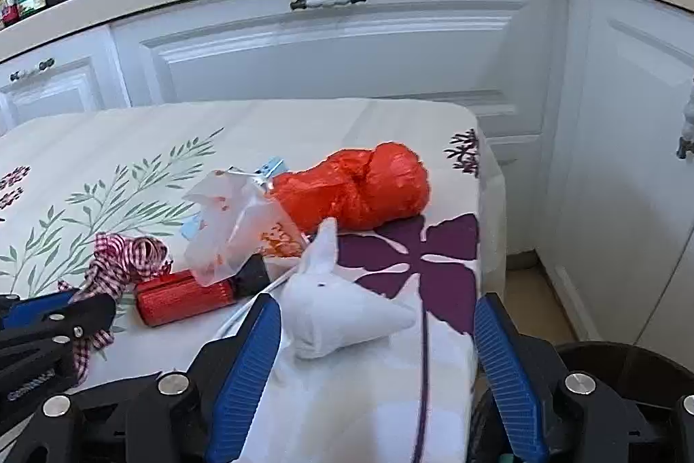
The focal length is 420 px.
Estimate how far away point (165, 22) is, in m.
0.588
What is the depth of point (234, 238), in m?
0.185
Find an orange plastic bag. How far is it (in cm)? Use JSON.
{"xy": [360, 187], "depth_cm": 23.5}
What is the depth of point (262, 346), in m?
0.102
